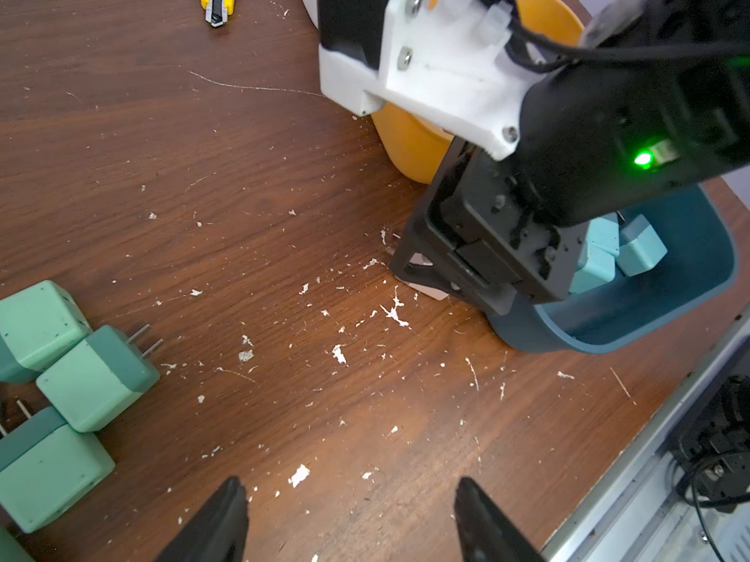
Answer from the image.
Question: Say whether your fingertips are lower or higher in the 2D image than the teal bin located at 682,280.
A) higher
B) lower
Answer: B) lower

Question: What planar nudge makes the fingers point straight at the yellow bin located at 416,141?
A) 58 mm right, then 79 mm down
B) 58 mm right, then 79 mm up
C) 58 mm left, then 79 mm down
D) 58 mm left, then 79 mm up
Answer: B) 58 mm right, then 79 mm up

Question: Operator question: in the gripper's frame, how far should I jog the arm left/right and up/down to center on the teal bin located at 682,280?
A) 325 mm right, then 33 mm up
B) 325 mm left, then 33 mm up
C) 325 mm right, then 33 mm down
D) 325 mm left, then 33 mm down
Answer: C) 325 mm right, then 33 mm down

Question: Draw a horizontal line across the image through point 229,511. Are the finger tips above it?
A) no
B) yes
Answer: B) yes

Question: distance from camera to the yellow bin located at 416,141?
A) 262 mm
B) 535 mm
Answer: A) 262 mm

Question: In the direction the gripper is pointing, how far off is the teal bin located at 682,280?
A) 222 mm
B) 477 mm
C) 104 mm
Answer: A) 222 mm

